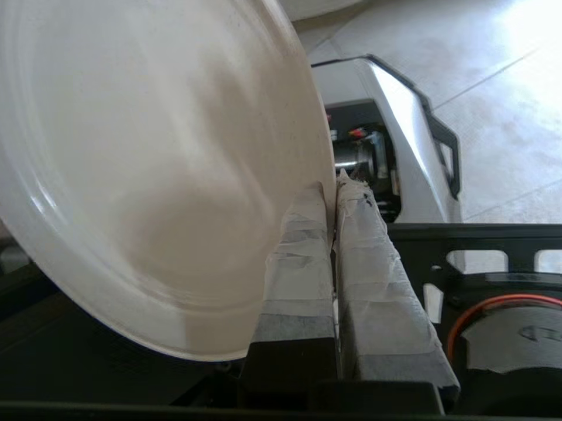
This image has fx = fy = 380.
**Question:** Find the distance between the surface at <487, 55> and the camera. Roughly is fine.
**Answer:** The surface at <487, 55> appears at a camera distance of 0.90 m.

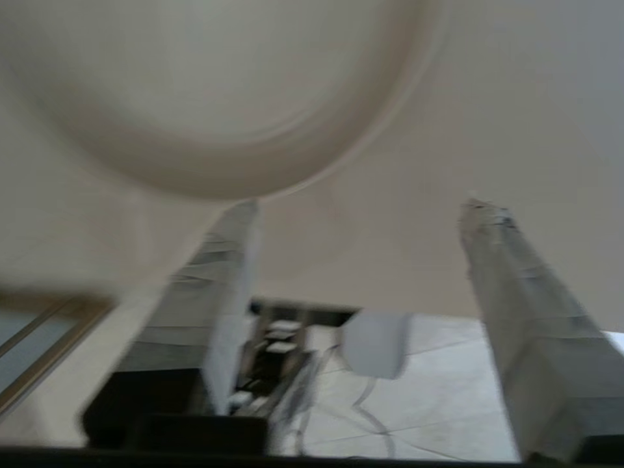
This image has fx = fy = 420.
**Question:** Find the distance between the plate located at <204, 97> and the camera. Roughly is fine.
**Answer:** The plate located at <204, 97> appears at a camera distance of 0.19 m.

